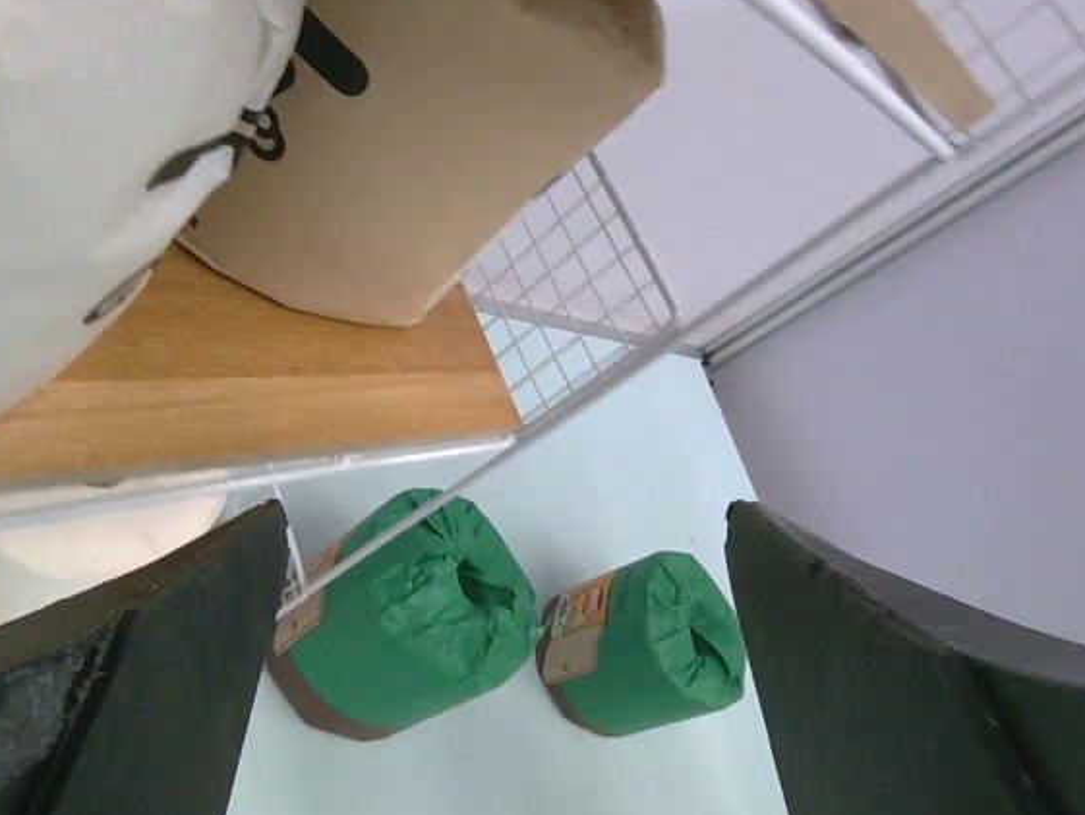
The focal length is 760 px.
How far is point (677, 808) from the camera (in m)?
0.587
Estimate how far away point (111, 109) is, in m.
0.097
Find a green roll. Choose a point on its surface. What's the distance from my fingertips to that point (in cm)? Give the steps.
Where the fingertips would meet: pixel (502, 520), depth ≈ 14.9 cm
Green roll: pixel (645, 647), depth ≈ 48.9 cm
Forward = object depth − fingertip depth = 48.9 − 14.9 = 34.0 cm
Right of the fingertips ≈ 8.8 cm
Down from the fingertips ≈ 12.3 cm
Straight-line distance = √(forward² + right² + down²) = √(34.0² + 8.8² + 12.3²) = 37.2 cm
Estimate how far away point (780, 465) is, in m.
0.966
